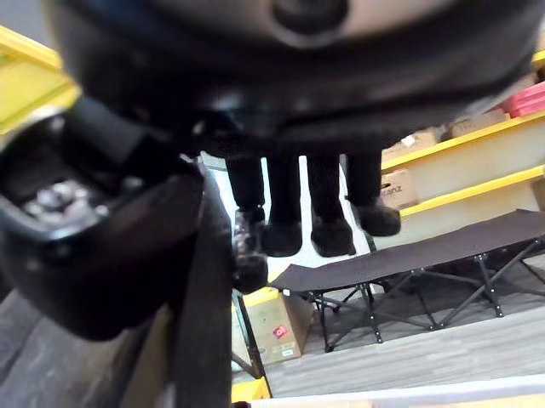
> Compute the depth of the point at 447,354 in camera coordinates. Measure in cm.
The camera is 116.9 cm from the point at 447,354.
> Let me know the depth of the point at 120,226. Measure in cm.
Depth: 5.0 cm.
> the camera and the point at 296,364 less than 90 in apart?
yes
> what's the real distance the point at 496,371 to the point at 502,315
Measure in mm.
Approximately 437 mm.
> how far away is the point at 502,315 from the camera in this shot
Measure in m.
Looks like 1.298 m.
